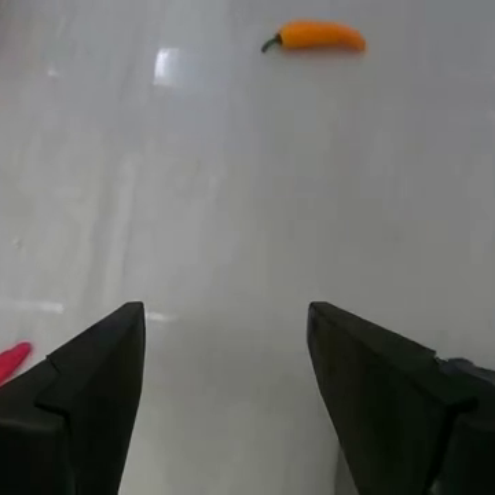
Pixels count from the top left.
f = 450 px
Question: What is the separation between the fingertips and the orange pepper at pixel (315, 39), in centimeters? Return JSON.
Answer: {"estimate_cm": 22.5}

